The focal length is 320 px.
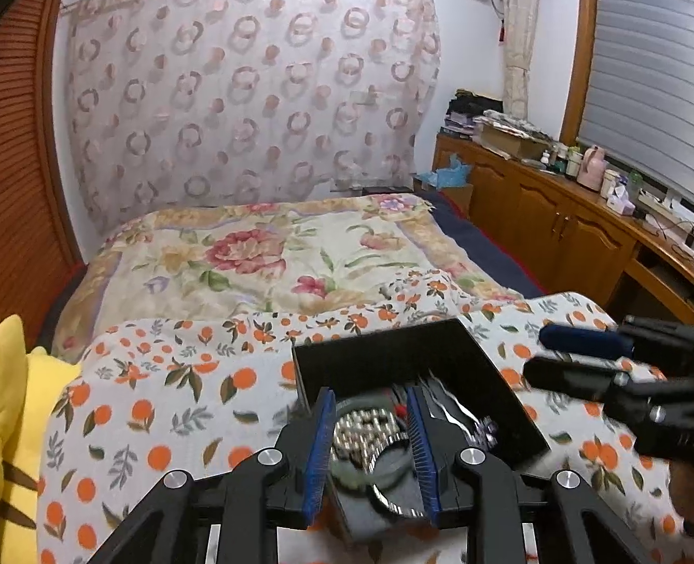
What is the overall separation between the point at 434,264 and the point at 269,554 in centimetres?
95.5

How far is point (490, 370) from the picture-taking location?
0.200 metres

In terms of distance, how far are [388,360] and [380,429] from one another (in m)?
0.053

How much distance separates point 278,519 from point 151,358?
0.513 metres

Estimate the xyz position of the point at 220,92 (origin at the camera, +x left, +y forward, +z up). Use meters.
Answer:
(0.736, 1.488, 1.096)

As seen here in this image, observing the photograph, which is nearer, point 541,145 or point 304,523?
point 304,523

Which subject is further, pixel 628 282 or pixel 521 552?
pixel 628 282

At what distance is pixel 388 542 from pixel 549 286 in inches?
62.32

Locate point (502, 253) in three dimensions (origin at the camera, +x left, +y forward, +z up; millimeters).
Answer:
(-554, 1052, 113)

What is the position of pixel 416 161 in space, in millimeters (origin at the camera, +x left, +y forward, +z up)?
(-483, 2149, 879)

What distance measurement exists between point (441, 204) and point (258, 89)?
4.058ft

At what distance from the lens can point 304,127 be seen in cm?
178.3

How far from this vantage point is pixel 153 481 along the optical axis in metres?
0.163

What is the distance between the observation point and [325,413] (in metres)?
0.103

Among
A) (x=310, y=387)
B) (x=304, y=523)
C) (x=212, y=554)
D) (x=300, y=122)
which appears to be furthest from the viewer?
(x=300, y=122)

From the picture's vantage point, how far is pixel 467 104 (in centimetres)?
178.2

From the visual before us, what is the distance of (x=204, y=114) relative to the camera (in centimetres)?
152.6

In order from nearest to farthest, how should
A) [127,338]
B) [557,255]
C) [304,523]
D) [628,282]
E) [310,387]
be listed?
[304,523]
[310,387]
[127,338]
[628,282]
[557,255]

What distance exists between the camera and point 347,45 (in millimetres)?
1541

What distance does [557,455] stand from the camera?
18.8 cm

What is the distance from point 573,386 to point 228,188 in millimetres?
2015

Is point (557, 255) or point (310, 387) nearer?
point (310, 387)

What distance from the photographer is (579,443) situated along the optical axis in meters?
0.195
